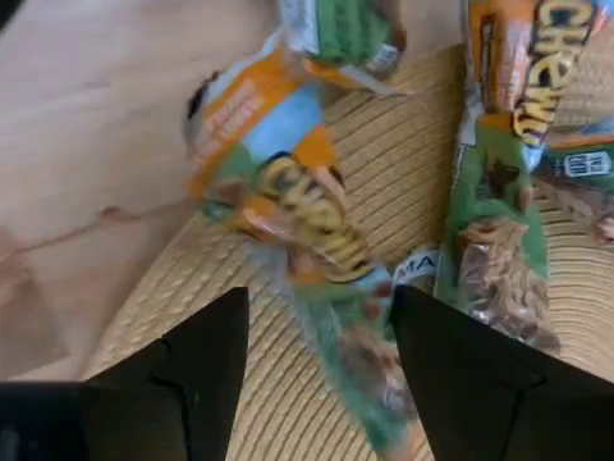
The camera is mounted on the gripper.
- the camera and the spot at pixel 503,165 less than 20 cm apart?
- Yes
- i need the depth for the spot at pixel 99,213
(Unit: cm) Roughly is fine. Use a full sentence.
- The spot at pixel 99,213 has a depth from the camera of 11 cm.
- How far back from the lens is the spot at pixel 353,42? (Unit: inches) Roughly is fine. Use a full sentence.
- The spot at pixel 353,42 lies at roughly 4 in from the camera.
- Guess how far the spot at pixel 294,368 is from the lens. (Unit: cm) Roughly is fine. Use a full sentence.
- From where the picture was taken, the spot at pixel 294,368 is about 14 cm away.
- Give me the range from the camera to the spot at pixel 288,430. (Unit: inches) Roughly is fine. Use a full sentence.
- The spot at pixel 288,430 sits 6 in from the camera.
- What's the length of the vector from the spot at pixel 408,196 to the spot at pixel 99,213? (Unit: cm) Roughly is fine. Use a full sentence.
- The segment joining the spot at pixel 408,196 and the spot at pixel 99,213 has a length of 9 cm.
